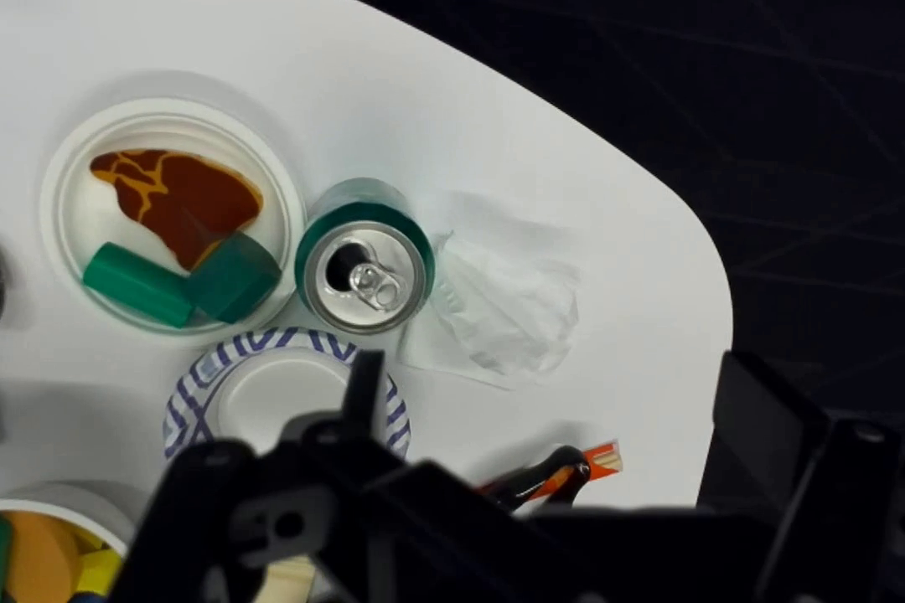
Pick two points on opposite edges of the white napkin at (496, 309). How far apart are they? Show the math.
True size ≈ 11.5 cm
Opposite edges: (473, 378), (528, 221)
Apparent size = √((528 − 473)² + (378 − 221)²) = 166 px
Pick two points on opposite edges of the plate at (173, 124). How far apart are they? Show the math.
True size ≈ 14.2 cm
Opposite edges: (152, 333), (189, 101)
Apparent size = √((189 − 152)² + (333 − 101)²) = 235 px
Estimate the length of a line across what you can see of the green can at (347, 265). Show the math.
True size ≈ 6.1 cm
Opposite edges: (299, 293), (418, 226)
Apparent size = √((418 − 299)² + (293 − 226)²) = 137 px
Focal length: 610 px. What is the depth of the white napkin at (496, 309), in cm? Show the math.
Depth = focal length × true size / apparent size = 610 × 11.5 / 166 = 42.3 cm
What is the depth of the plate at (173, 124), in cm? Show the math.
Depth = focal length × true size / apparent size = 610 × 14.2 / 235 = 36.9 cm
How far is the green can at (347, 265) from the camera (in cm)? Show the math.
Depth = focal length × true size / apparent size = 610 × 6.1 / 137 = 27.2 cm
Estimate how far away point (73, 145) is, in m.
0.344
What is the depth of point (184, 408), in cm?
37.2
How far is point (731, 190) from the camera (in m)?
1.256
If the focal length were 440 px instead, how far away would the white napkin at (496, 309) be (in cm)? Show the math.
Depth = focal length × true size / apparent size = 440 × 11.5 / 166 = 30.5 cm
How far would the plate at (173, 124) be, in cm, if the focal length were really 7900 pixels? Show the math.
Depth = focal length × true size / apparent size = 7900 × 14.2 / 235 = 477.4 cm
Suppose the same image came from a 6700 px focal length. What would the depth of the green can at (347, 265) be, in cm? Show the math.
Depth = focal length × true size / apparent size = 6700 × 6.1 / 137 = 298.3 cm
